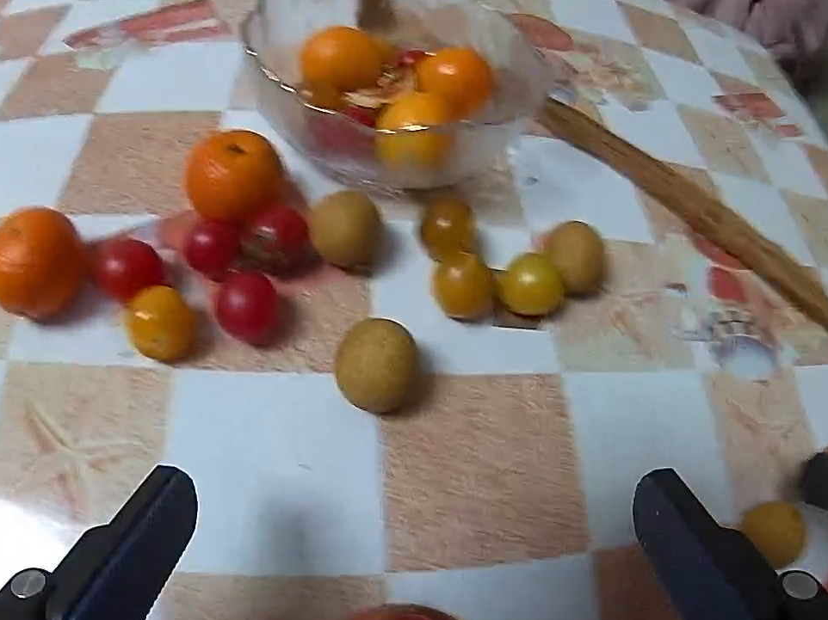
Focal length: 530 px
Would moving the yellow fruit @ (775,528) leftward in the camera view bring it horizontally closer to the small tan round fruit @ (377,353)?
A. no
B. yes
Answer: B.
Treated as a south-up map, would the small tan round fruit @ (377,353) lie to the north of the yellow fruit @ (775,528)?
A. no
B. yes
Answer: A.
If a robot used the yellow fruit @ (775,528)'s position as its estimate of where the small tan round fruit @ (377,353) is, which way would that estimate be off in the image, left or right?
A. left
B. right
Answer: B.
